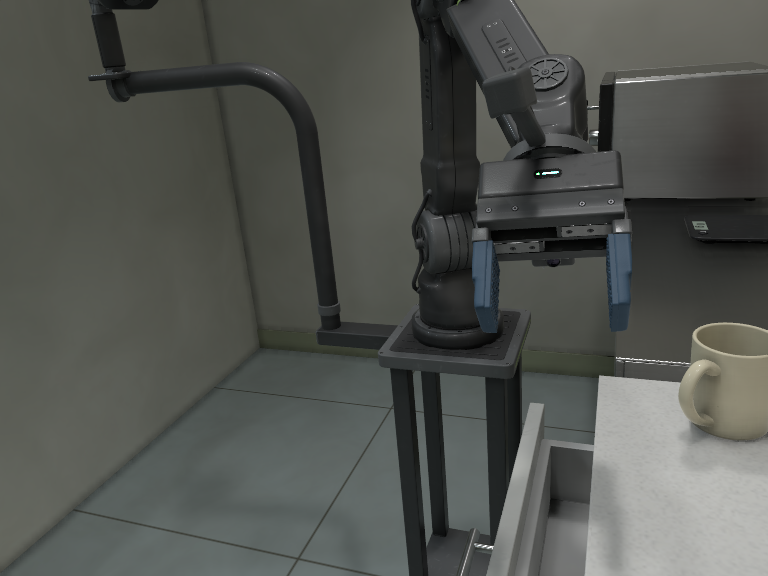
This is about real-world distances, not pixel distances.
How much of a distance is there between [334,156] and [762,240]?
173.8 centimetres

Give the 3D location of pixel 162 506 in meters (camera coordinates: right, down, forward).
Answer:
(-0.713, 0.703, 2.001)

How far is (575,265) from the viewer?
2.39 m

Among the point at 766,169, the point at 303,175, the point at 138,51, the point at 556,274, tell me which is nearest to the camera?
the point at 303,175

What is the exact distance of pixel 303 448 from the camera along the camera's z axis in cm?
223.3

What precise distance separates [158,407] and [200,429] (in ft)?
0.59

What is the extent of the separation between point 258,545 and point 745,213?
60.56 inches

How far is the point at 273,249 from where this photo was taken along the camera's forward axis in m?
2.83

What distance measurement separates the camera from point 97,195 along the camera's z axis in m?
2.06

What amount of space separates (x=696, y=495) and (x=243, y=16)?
2.46m

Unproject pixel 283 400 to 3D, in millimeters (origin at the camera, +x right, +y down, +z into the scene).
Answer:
(-414, 464, 2562)

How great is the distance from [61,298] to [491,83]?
1909mm

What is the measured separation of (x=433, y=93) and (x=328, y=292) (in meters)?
0.36

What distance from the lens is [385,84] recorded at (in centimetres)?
238.7

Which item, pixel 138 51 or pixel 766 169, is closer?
pixel 766 169

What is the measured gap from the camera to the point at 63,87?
1.91 metres

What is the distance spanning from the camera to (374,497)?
1.95 m

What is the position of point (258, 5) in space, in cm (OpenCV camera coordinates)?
(-49.3, -111.0, 244.4)

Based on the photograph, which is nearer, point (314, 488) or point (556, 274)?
point (314, 488)

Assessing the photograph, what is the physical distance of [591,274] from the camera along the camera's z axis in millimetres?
2383

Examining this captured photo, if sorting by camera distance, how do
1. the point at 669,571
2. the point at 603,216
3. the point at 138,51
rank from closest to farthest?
the point at 603,216
the point at 669,571
the point at 138,51

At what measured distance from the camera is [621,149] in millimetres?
1497
